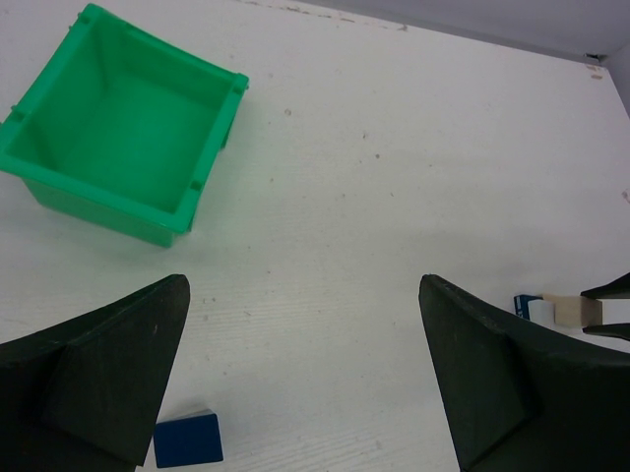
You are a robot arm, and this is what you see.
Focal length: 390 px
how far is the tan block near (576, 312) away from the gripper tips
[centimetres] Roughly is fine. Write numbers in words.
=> Thirty-six centimetres
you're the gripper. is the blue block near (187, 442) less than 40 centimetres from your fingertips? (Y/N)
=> Y
